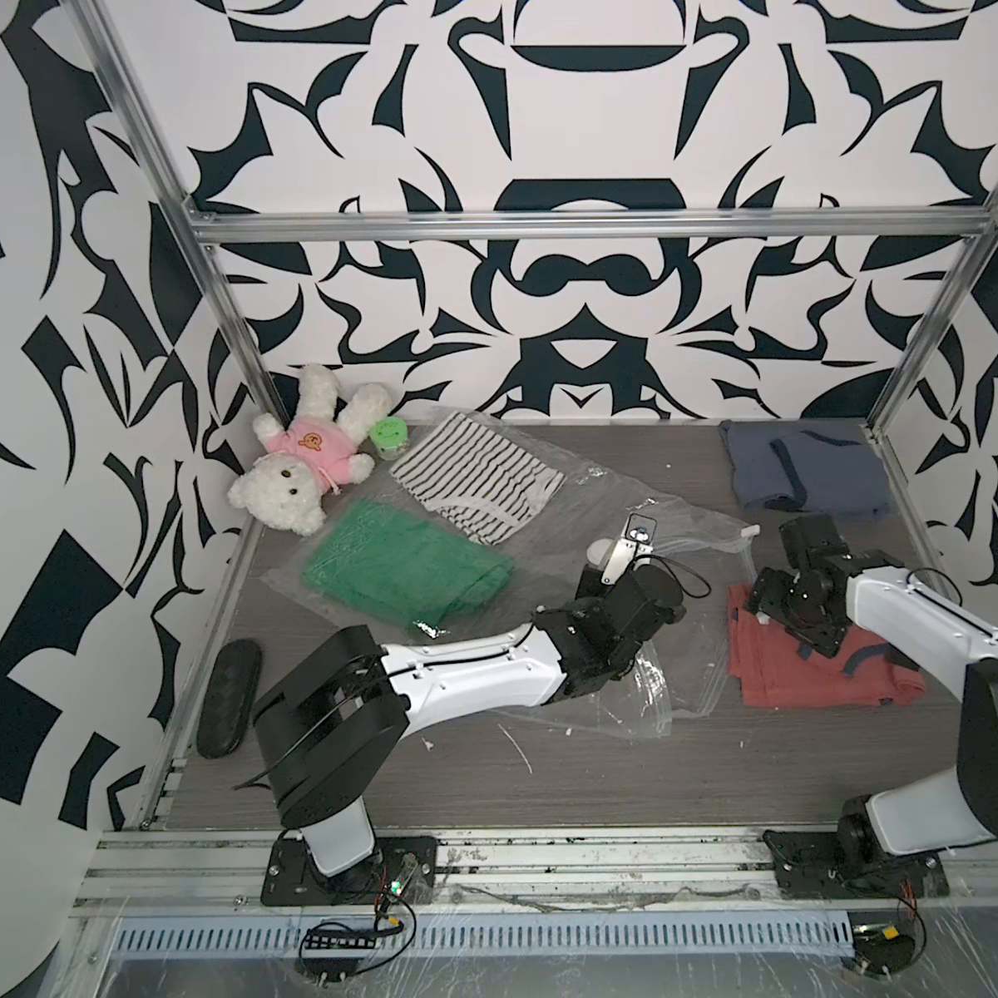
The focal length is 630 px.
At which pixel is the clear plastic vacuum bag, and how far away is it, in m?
(481, 528), 1.052 m
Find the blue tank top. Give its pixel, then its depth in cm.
(786, 464), 114.7 cm
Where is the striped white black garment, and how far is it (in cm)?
(492, 487), 111.6 cm
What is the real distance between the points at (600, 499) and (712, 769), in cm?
44.8
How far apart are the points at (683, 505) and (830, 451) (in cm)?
32.5
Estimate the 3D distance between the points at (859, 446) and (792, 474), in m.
0.160
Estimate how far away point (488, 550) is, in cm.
102.7
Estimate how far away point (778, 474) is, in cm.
113.5
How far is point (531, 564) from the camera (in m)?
1.018
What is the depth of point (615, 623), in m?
0.631
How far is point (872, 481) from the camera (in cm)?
110.8
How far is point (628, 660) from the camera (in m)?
0.659
